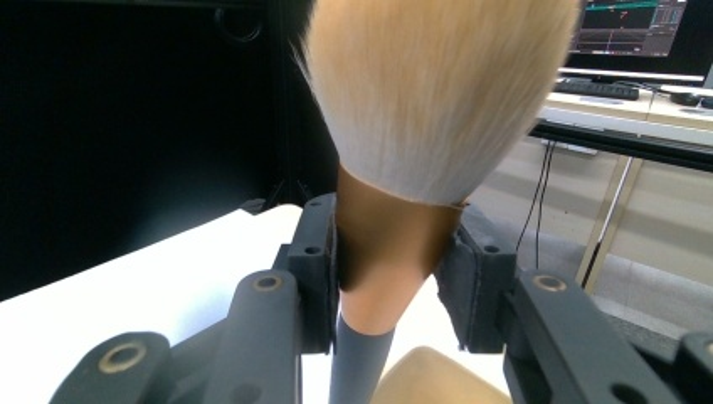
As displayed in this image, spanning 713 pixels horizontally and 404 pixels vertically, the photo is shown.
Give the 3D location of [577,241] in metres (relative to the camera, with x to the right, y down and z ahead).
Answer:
(0.816, 0.148, 1.337)

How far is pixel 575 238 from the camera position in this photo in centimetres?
133.3

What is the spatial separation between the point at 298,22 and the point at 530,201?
3.626 feet

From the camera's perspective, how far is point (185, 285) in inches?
17.83

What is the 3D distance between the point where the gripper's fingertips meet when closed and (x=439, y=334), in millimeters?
315

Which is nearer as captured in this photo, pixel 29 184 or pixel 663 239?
pixel 29 184

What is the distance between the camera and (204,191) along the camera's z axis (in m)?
1.459

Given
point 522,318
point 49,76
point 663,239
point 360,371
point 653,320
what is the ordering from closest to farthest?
point 522,318, point 360,371, point 49,76, point 663,239, point 653,320

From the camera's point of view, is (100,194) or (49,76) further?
(100,194)

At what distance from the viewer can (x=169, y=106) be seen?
1264 mm

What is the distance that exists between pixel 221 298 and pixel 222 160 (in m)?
1.148

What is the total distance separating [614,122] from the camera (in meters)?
0.917

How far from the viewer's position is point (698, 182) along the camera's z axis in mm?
1060

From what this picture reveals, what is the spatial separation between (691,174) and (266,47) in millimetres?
1512

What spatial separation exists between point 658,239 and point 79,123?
184.3 cm

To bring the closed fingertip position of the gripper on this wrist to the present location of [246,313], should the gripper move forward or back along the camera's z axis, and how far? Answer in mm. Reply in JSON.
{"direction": "back", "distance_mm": 52}

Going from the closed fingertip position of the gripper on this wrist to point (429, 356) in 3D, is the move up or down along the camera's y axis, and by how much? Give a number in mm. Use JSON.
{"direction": "down", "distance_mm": 95}

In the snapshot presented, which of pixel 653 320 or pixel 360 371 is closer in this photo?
pixel 360 371

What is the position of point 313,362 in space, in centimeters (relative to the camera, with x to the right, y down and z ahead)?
(-4.1, 15.7, 35.5)

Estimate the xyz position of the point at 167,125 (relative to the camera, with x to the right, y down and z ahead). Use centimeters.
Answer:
(-66.0, -26.6, 127.5)

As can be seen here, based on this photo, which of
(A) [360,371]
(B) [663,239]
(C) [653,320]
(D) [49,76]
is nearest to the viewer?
(A) [360,371]

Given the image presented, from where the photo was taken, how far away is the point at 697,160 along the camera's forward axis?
75.0cm

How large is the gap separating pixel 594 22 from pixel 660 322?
1135 millimetres

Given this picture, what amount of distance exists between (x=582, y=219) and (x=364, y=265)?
4.751ft

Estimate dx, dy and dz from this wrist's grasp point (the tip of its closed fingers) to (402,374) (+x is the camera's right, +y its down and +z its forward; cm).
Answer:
(2.2, 10.7, 12.7)

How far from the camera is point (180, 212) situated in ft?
4.630

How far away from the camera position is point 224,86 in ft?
4.593
